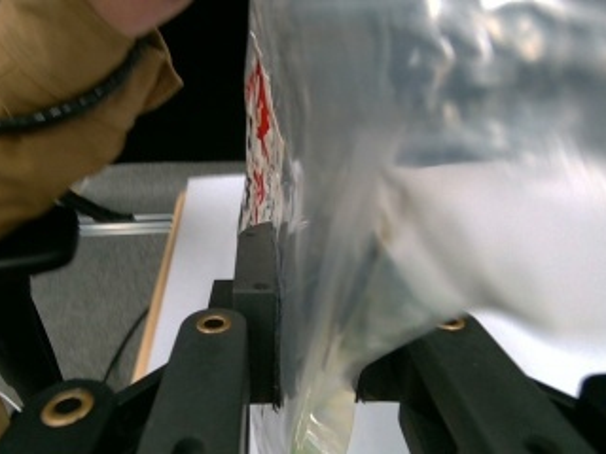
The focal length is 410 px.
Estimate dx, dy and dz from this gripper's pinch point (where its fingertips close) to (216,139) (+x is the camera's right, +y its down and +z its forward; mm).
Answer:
(-275, -288, 1183)

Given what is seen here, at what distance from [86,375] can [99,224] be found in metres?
0.564

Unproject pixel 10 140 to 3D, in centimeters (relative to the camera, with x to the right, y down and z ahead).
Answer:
(-20.0, -5.9, 26.3)

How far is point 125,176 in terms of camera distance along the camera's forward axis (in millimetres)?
1549

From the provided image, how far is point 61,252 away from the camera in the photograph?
0.347 meters

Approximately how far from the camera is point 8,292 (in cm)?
38.5

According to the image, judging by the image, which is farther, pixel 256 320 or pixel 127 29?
pixel 127 29

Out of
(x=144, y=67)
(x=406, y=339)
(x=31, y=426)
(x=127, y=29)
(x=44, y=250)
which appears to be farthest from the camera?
(x=44, y=250)

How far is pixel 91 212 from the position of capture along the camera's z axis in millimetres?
1345

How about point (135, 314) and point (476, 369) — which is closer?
point (476, 369)

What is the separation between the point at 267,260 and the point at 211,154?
133.8 centimetres

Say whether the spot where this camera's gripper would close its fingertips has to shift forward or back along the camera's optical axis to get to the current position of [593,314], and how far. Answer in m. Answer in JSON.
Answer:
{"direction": "forward", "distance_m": 0.152}

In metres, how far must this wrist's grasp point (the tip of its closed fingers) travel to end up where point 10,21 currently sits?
0.246

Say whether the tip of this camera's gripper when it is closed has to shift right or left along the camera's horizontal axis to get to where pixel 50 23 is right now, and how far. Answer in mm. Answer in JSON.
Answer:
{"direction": "left", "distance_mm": 149}

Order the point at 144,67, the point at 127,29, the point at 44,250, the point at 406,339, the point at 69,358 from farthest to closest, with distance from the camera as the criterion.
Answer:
the point at 69,358, the point at 44,250, the point at 144,67, the point at 127,29, the point at 406,339

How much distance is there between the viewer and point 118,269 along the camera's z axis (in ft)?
4.057

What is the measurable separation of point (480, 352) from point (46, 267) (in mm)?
376

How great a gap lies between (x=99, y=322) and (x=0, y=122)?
986 millimetres

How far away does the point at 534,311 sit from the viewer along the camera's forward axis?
0.869 ft

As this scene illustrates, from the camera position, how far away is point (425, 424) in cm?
6.8

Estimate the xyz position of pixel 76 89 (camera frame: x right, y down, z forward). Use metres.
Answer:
(-0.150, -0.091, 0.259)

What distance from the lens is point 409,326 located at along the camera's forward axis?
0.229ft

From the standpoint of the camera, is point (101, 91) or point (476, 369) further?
point (101, 91)

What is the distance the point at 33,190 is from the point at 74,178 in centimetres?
3.1

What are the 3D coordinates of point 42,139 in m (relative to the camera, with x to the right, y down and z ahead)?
(-0.181, -0.061, 0.271)

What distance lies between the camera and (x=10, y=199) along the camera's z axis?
0.969 feet

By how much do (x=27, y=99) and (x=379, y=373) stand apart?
284mm
